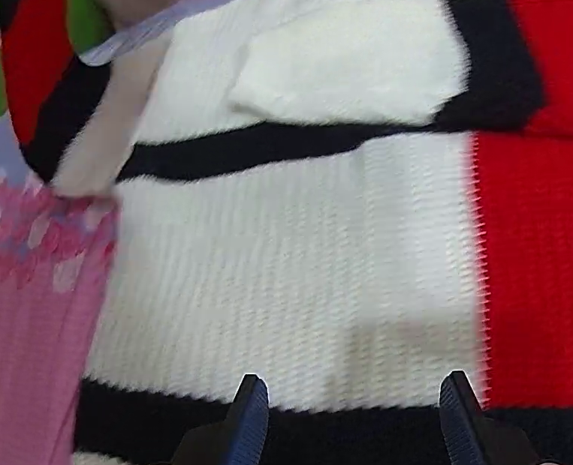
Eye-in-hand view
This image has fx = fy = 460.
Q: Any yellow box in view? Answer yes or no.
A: no
Q: Where in the image can you see the sweater? If something is missing from the image, reply "absent".
A: (275, 278)
